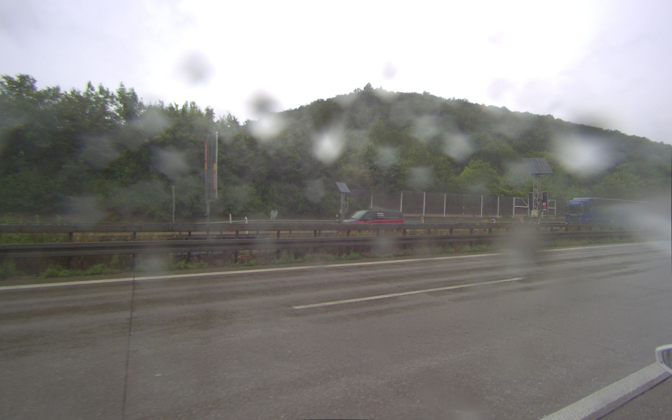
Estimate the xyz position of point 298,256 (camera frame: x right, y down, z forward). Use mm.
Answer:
(-1274, 1352, 11005)

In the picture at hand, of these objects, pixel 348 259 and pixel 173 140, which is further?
pixel 173 140

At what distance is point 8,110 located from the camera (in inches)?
1072

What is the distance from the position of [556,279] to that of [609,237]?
17610 millimetres

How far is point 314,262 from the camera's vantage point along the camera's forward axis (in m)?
11.0

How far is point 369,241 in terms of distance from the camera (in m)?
12.5

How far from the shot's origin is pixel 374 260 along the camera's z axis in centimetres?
1095

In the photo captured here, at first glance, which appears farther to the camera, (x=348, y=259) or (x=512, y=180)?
(x=512, y=180)

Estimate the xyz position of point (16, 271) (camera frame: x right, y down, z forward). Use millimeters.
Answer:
(-7143, 1257, 7657)

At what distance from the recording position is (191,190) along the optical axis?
3162 centimetres

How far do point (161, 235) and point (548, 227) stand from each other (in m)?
19.3

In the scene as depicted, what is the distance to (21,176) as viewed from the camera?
26209 mm

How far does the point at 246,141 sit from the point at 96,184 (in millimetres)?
14740

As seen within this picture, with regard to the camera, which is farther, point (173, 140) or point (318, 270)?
point (173, 140)

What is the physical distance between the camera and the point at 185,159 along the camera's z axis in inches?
1398

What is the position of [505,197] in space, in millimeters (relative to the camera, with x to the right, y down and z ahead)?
(27653, -2360, 56926)

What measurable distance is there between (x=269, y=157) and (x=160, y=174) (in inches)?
424

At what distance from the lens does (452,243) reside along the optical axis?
50.0ft

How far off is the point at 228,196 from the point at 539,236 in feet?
90.4

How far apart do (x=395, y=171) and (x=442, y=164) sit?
9.66m

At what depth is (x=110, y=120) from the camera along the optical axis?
1206 inches

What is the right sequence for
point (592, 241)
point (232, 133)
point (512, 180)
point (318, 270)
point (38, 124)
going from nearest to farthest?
1. point (318, 270)
2. point (592, 241)
3. point (38, 124)
4. point (232, 133)
5. point (512, 180)

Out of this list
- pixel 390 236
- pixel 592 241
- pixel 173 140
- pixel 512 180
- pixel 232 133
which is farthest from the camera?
pixel 512 180
